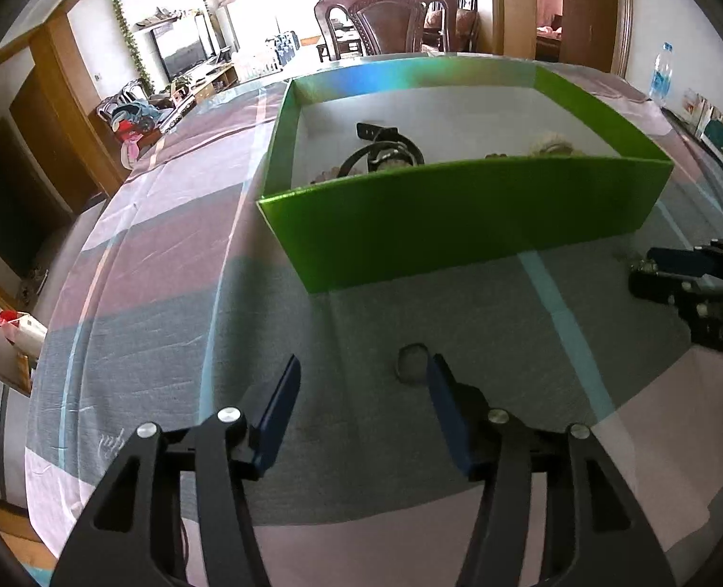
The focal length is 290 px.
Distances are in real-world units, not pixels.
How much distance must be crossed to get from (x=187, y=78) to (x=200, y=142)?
3.860m

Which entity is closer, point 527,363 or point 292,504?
point 292,504

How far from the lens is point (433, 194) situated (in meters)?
0.119

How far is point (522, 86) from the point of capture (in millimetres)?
234

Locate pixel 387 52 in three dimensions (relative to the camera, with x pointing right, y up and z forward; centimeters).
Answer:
(8.1, 76.8, 69.3)

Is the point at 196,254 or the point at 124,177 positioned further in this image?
the point at 124,177

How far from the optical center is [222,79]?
122.55 inches

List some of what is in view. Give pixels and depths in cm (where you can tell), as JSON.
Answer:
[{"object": "black strap watch", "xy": [386, 148], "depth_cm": 19.8}, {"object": "water bottle", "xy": [661, 75]}, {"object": "green box", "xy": [457, 212], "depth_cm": 12.9}, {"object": "small ring", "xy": [412, 369]}, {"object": "wooden chair", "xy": [386, 22]}]

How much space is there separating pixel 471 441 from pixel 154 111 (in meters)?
3.217

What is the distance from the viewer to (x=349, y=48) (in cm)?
261.5

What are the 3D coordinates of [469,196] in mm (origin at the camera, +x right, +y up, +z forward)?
(49, 44, 122)

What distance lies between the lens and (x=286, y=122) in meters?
0.179

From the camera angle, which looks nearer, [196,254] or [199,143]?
[196,254]

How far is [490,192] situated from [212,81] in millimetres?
4604

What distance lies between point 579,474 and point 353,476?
9.8 cm

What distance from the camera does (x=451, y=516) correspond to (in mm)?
97

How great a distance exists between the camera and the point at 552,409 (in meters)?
0.115

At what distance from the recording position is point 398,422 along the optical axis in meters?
0.127
